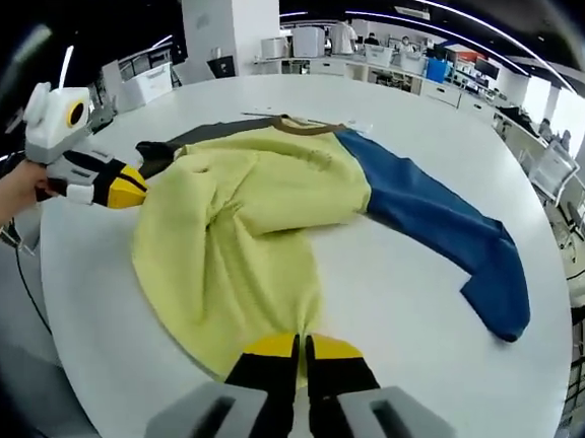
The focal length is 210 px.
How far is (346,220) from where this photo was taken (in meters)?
0.207

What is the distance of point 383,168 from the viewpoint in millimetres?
266

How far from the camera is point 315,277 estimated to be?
151 mm

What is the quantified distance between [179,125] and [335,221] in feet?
1.654

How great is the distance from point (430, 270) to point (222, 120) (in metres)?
0.485

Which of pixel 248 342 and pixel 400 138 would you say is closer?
pixel 248 342

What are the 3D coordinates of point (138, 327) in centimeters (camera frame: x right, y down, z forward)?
(-13.8, 9.3, 13.4)

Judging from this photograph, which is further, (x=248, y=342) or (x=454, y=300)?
(x=454, y=300)

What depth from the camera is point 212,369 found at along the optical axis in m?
0.109

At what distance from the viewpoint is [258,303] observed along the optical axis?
134mm

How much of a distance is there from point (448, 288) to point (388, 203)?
0.348ft

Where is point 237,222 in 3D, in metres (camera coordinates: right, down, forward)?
(-0.047, 0.003, 0.177)

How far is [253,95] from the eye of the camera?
1.923 feet

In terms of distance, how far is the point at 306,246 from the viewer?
17.6 cm

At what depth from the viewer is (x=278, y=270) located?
15.3 cm

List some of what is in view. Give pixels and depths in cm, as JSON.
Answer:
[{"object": "yellow garment", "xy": [241, 227], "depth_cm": 17.5}, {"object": "blue sleeve", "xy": [444, 227], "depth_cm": 19.1}]

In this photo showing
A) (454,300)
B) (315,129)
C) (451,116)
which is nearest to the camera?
(454,300)

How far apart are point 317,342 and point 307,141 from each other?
0.936ft
